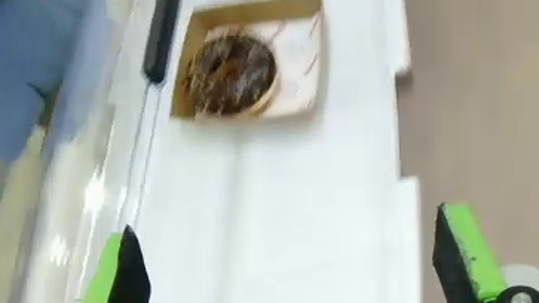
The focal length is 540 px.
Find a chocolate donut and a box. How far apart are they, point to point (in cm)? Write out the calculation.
Chocolate donut: at (232, 72), depth ≈ 50.8 cm
Box: at (288, 24), depth ≈ 54.5 cm
Offset in the image plane ≈ 7.5 cm
Depth offset = 54.5 - 50.8 = 3.7 cm
Distance = √(offset in the image plane² + depth offset²) = √(7.5² + 3.7²) = 8.4 cm
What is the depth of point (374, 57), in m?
0.488
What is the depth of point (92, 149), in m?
0.308
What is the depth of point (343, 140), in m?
0.457
